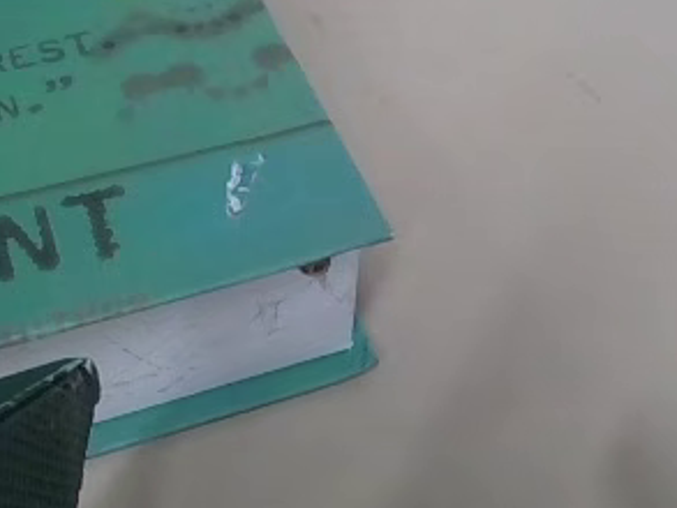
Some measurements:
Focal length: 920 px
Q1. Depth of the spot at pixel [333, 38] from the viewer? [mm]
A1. 211 millimeters

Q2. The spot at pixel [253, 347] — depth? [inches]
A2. 5.3 inches

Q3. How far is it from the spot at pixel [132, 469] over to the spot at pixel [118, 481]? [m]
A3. 0.003 meters

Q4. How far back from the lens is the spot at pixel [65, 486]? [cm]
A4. 9.0 centimeters

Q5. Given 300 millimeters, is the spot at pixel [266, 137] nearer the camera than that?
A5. Yes

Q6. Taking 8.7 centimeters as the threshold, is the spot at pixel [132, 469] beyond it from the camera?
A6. Yes

